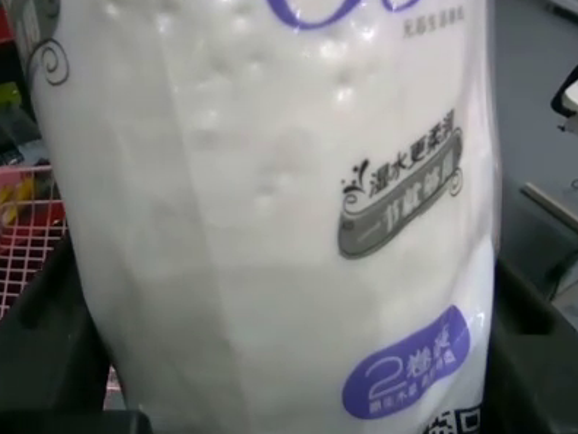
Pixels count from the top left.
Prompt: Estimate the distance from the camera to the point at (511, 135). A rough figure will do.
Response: Looks like 2.3 m.

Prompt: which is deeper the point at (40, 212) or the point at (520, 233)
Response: Probably the point at (520, 233).

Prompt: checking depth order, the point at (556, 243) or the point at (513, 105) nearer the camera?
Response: The point at (556, 243) is closest.

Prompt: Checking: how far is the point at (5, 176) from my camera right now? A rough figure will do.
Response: Roughly 0.7 m from the viewpoint.

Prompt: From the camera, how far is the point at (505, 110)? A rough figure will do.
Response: I'd say 2.4 m.

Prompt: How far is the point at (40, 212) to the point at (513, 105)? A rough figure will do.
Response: Just about 2.4 m.

